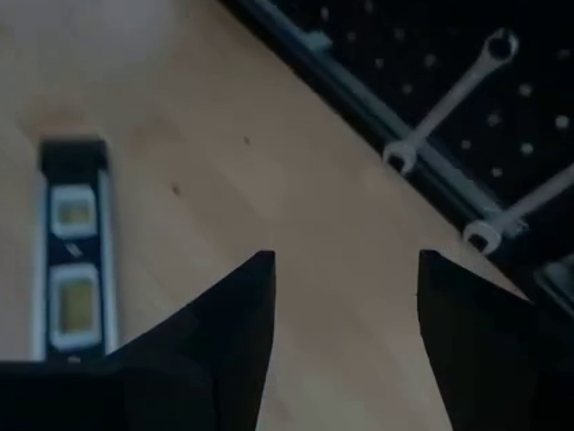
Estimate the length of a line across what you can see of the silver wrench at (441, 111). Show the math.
Actual size ≈ 12.5 cm
Edge pixels: (398, 157), (514, 35)
Size in pixels = sqrt((514 - 398)^2 + (157 - 35)^2) = 168 px
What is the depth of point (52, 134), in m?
0.304
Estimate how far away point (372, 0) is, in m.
0.344
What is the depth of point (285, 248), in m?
0.319
